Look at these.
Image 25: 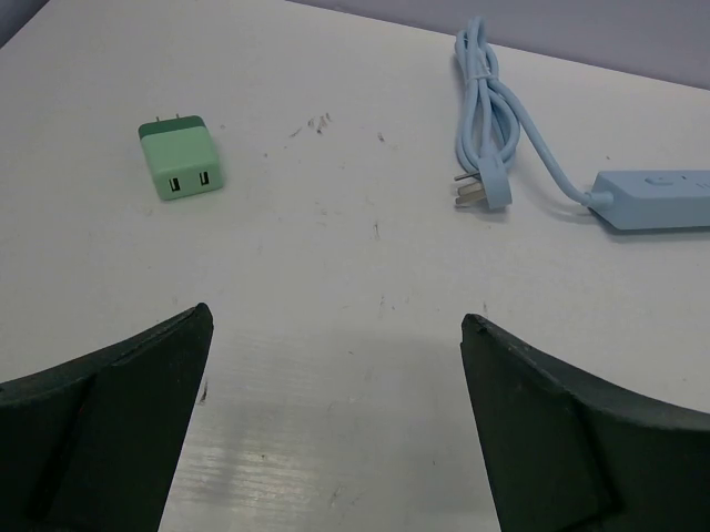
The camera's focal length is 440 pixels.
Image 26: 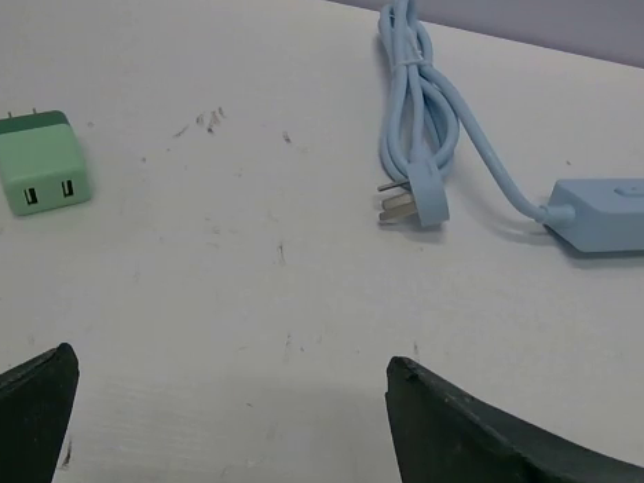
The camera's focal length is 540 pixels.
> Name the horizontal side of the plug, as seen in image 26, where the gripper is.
right
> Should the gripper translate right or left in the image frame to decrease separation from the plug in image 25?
left
